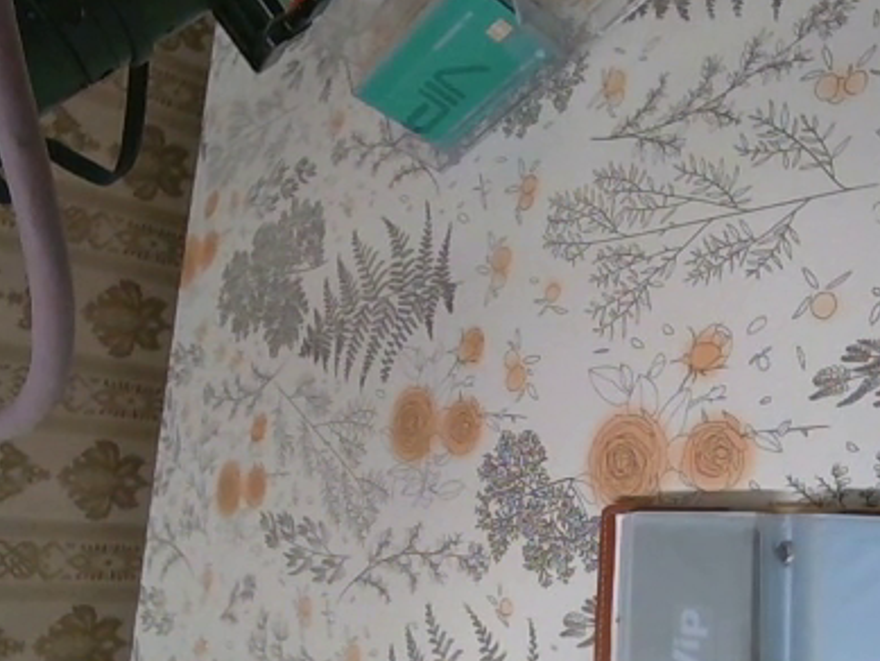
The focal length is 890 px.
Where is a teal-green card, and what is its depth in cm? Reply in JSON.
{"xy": [469, 53], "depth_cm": 41.2}
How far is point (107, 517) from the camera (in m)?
0.761
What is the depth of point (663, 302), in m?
0.346
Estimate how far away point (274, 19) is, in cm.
29.2
